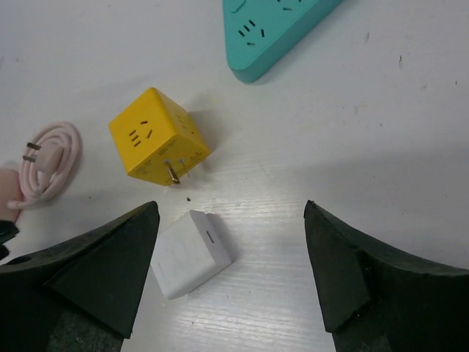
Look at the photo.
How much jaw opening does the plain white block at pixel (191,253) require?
The width of the plain white block at pixel (191,253) is 6.2 cm.
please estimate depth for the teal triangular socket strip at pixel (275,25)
The camera sees the teal triangular socket strip at pixel (275,25) at a depth of 24.7 cm.
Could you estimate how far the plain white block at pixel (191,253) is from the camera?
Seen from the camera, the plain white block at pixel (191,253) lies at a depth of 23.3 cm.
